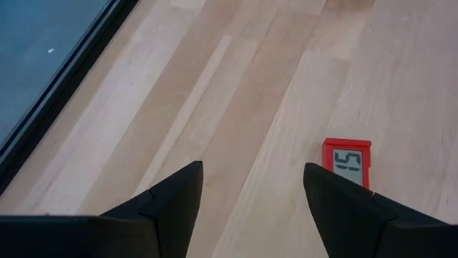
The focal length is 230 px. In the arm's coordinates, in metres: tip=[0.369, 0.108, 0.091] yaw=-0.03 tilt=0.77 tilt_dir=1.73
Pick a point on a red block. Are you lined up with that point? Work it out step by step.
Red block: pixel (346, 161)
Spot straight below the gripper: (264, 198)
Gap right in the picture: about 0.068 m
Gap up in the picture: about 0.025 m
Picture right, in the arm's axes = (cos(yaw), sin(yaw)) = (cos(-0.03), sin(-0.03)) = (1.000, -0.030)
Picture up, in the arm's axes = (-sin(yaw), cos(yaw)) = (0.030, 1.000)
Move = gap right * picture right + gap up * picture up = 0.068 * (1.000, -0.030) + 0.025 * (0.030, 1.000) = (0.069, 0.023) m
Goal = tip + move = (0.369, 0.108) + (0.069, 0.023) = (0.438, 0.131) m
Length of the move = sqrt(0.069^2 + 0.023^2) = 0.073 m
Lined up (within 0.02 m)? 0.073 >= 0.02, so no
